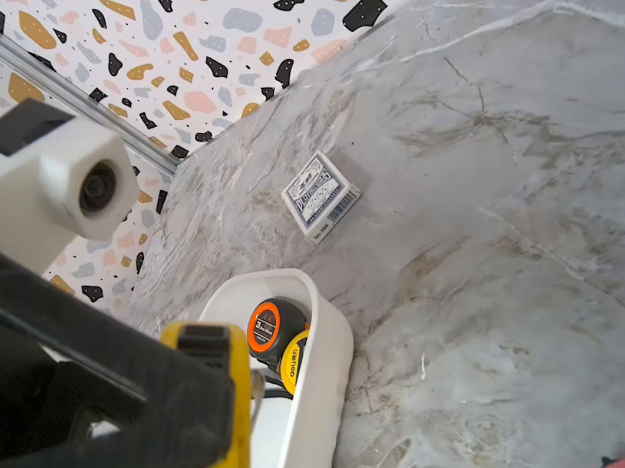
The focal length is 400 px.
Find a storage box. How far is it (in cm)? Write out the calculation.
Pixel: (320, 193)
Opposite edges: (296, 220), (340, 172)
Span in pixels = √((340 − 296)² + (220 − 172)²) = 65 px
Actual span ≈ 6.4 cm
Depth = focal length × actual span / span in pixels = 400 × 6.4 / 65 = 39.4 cm
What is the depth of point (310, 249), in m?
0.421
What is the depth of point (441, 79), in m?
0.371
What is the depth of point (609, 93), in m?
0.254
